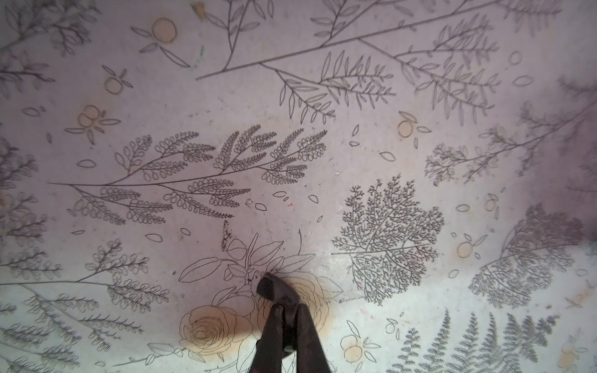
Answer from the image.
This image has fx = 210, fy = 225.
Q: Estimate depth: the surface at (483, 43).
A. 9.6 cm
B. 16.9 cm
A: A
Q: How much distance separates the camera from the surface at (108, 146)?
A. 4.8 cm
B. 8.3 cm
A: B
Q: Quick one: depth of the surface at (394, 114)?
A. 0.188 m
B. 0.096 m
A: B
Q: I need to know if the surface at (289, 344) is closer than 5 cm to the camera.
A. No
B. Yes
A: A
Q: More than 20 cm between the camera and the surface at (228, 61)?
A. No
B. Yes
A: A
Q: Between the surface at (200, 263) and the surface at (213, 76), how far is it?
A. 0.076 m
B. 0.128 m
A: A
